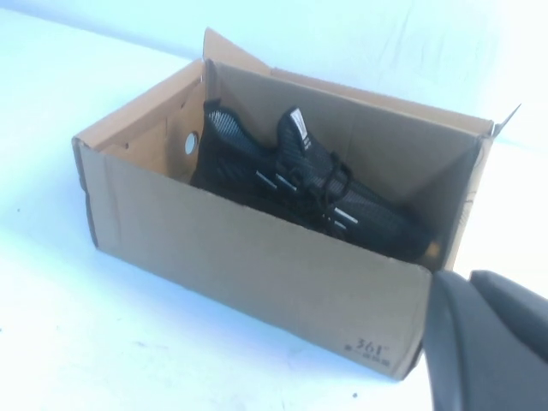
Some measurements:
### From the point at column 402, row 310, how far is the point at column 268, row 92 in m? Roughly is fine. Format: JSON
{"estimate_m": 0.30}

### how far away is the shoe seen at column 300, row 175 from the camera in this shot
(in m) Roughly is fine. Format: JSON
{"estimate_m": 0.49}

### Give the depth of the point at column 28, row 60 relative to the camera. (in m) Roughly is fine. Format: JSON
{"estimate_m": 0.85}

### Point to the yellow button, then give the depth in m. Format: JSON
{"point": null, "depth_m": null}

### Check if the box seen at column 282, row 266 is closer to camera than the point at column 485, row 187. Format: JSON
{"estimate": true}

